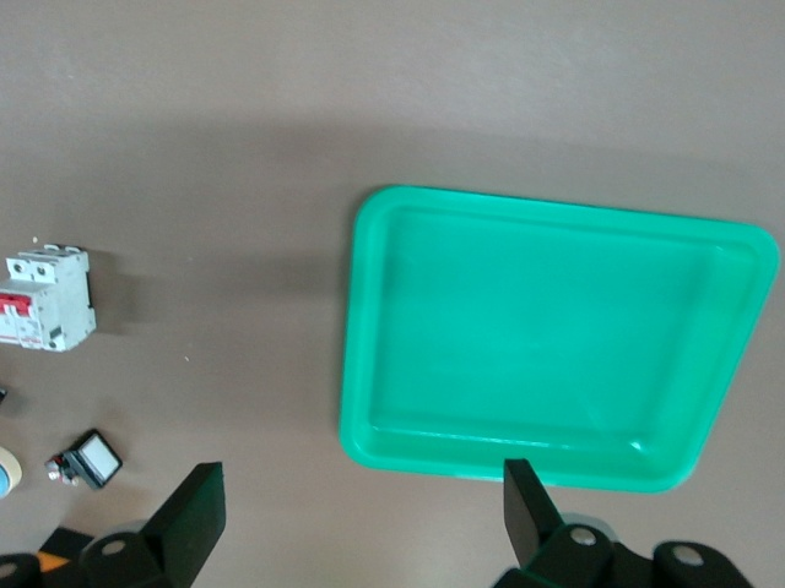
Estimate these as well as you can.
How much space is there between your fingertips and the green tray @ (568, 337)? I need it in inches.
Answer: 12.1 inches
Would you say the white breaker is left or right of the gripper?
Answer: Left
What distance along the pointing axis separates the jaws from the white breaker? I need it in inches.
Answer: 8.0 inches
